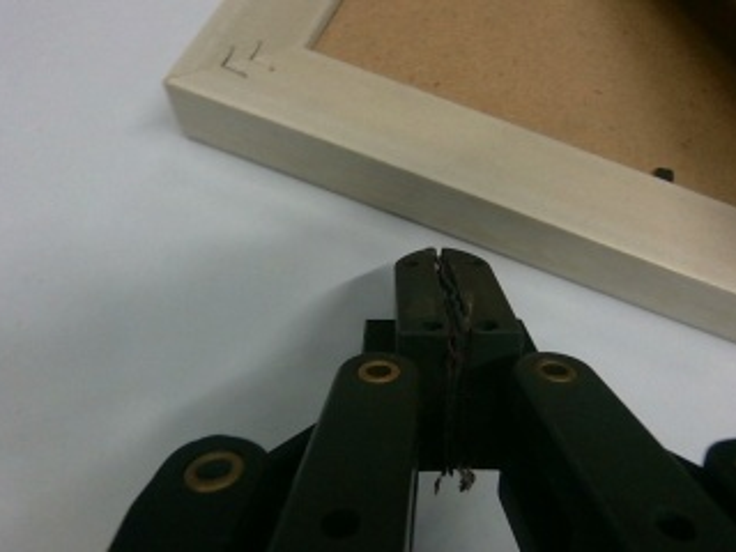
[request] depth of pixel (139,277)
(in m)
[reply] Close to 0.145 meters.
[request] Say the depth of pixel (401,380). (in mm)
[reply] 72 millimeters.
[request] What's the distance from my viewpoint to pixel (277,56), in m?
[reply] 0.158 meters from the camera.
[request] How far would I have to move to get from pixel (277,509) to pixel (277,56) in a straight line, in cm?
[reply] Just about 13.8 centimeters.
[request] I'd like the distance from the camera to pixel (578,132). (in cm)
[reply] Roughly 17.3 centimeters from the viewpoint.
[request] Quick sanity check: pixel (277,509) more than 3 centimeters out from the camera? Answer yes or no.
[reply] yes
